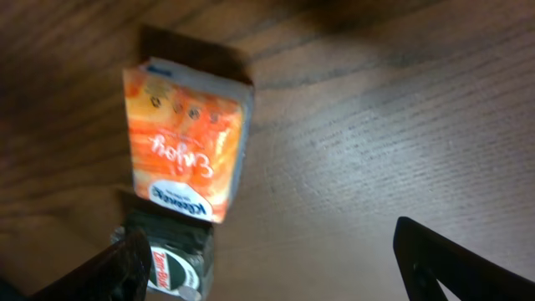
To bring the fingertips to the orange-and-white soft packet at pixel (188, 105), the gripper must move 32mm left, 41mm up and 37mm forward.
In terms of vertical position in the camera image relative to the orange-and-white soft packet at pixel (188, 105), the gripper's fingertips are further down.
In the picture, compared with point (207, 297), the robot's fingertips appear higher.
